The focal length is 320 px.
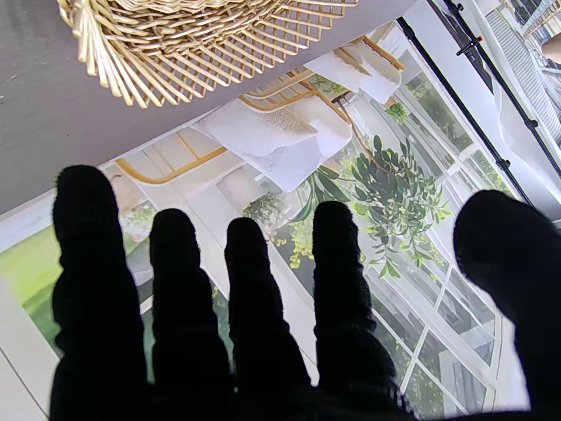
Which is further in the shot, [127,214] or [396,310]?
[396,310]

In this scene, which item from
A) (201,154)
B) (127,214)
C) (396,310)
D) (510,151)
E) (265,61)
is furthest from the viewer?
(510,151)

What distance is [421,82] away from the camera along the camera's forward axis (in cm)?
109.8

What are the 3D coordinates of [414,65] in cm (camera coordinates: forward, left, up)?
(111.5, -44.6, 49.0)

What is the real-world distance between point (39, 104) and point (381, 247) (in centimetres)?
65.4

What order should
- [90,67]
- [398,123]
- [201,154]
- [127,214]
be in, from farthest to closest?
[398,123] > [201,154] > [127,214] > [90,67]

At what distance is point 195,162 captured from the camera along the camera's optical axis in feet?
1.810

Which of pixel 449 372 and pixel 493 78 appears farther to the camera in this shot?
pixel 493 78

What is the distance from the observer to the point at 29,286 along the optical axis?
0.389 meters

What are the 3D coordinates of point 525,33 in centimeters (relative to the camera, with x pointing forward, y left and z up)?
(265.0, -191.7, 139.6)

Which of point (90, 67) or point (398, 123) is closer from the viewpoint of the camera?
point (90, 67)

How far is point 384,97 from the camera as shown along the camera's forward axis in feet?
2.976

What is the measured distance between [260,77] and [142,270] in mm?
411

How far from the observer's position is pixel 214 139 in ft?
1.919

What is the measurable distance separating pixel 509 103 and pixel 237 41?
1.711 metres

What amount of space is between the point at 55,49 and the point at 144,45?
0.224ft

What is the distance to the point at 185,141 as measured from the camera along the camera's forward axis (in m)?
0.558

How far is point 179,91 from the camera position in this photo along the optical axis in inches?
10.46

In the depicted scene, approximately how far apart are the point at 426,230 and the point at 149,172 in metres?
0.668

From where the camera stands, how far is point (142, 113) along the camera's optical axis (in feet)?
1.377

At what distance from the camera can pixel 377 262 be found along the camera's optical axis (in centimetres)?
69.9

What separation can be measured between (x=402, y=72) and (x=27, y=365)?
1.148m

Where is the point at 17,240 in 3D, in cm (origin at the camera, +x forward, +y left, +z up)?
(39.9, 35.6, -4.0)
